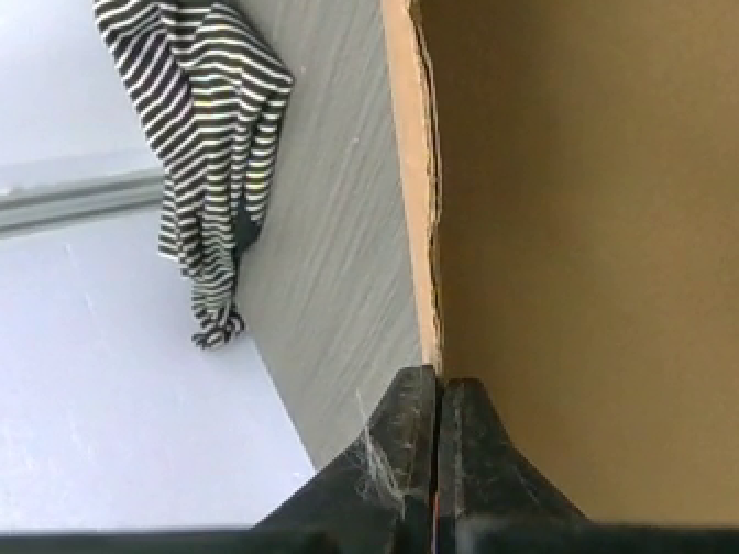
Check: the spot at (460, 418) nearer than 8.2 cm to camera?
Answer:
no
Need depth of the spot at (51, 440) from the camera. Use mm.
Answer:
711 mm
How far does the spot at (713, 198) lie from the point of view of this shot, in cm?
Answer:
18.6 cm
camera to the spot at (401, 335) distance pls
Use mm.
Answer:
525 mm
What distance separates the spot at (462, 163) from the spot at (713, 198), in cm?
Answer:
5.7 cm
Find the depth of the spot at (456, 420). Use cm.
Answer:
11.6 cm
